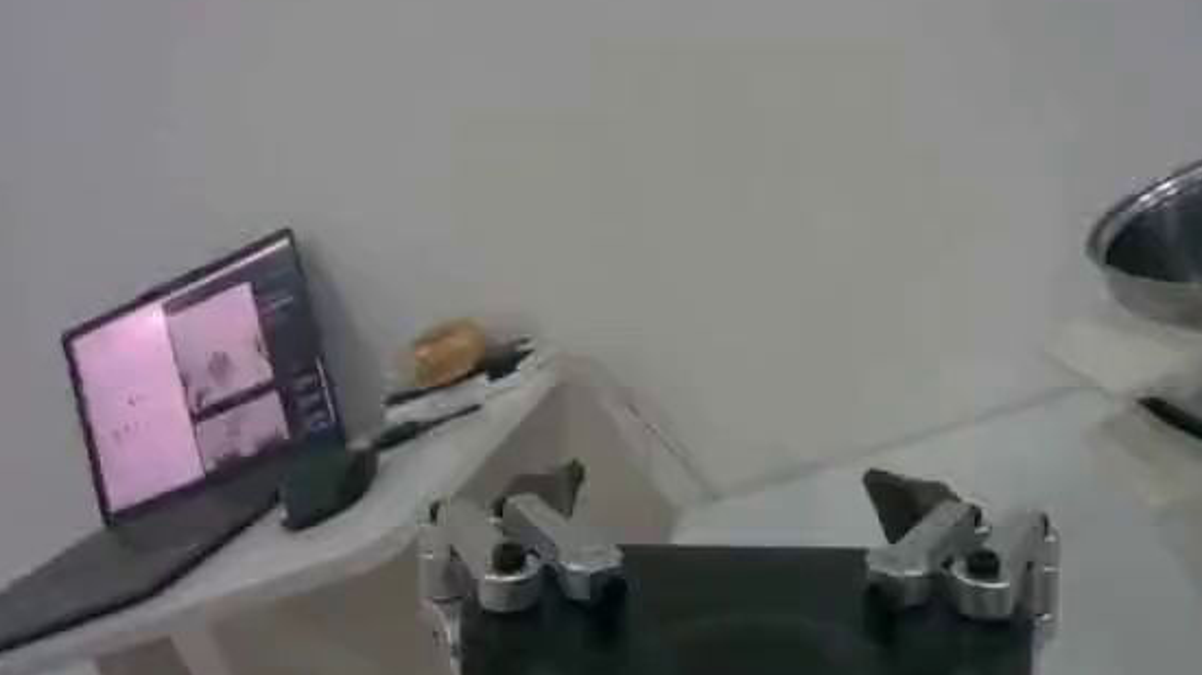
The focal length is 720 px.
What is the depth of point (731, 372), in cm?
76.1
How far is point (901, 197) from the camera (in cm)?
67.9
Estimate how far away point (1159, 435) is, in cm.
34.6
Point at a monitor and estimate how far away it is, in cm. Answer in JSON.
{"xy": [197, 368], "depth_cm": 85.6}
